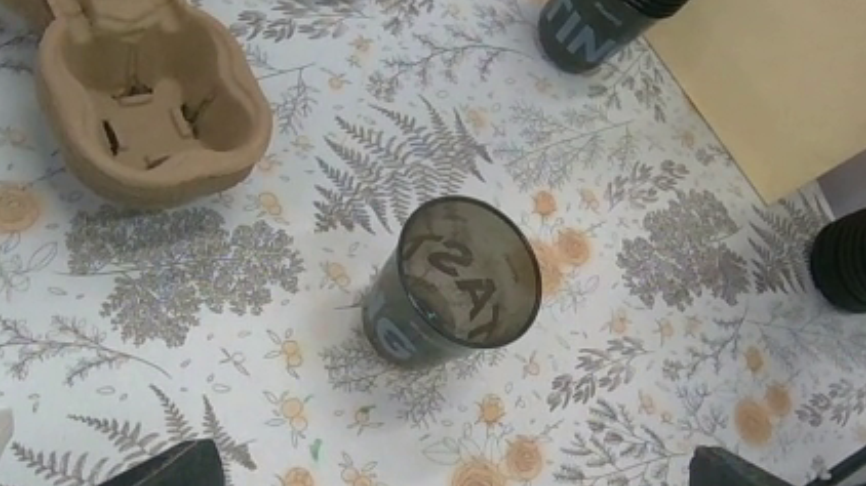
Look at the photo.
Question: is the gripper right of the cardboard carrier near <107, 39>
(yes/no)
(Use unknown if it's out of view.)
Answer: Yes

